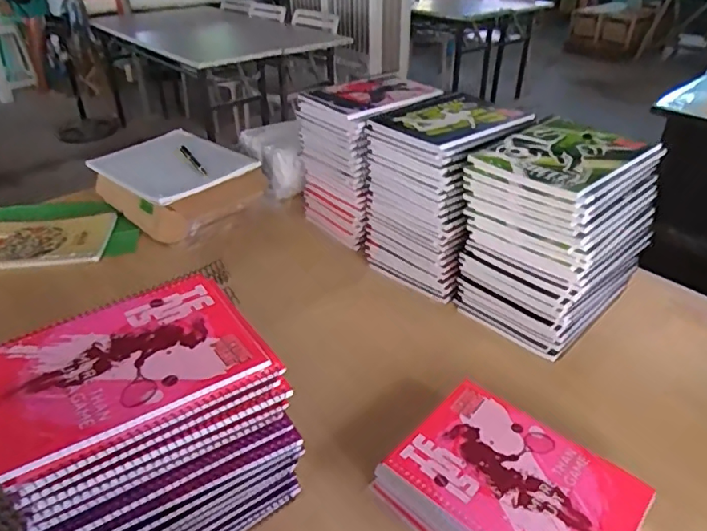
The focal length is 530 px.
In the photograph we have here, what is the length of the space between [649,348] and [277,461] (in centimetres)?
52.5

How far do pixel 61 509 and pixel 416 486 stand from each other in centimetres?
28.8

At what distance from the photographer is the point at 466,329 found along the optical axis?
77.0 centimetres

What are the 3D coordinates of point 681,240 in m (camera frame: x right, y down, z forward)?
(1.364, -0.107, 2.253)

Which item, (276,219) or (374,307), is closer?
(374,307)

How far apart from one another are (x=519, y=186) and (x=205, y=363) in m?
0.408

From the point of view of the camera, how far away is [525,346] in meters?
0.721

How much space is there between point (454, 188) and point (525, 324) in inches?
8.04

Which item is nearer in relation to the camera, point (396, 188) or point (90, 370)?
point (90, 370)

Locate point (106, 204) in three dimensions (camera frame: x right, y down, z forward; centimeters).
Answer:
(-49.9, -12.4, 106.3)

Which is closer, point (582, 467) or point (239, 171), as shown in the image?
point (582, 467)

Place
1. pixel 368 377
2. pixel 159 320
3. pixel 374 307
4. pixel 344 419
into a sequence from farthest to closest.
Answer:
1. pixel 374 307
2. pixel 368 377
3. pixel 344 419
4. pixel 159 320

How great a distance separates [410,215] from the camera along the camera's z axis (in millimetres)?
802

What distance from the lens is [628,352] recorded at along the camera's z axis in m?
0.712

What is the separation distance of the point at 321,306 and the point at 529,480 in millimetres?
388

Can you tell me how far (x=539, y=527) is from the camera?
0.463 m

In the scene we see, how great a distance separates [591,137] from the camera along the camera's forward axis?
715 millimetres

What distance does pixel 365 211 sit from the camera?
0.880m

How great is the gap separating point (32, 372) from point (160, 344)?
0.100 m

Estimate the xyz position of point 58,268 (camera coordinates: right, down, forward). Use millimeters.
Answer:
(-512, 4, 914)

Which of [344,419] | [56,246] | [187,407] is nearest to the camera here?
[187,407]

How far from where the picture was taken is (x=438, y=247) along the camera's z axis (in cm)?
76.8

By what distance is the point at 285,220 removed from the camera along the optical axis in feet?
3.420
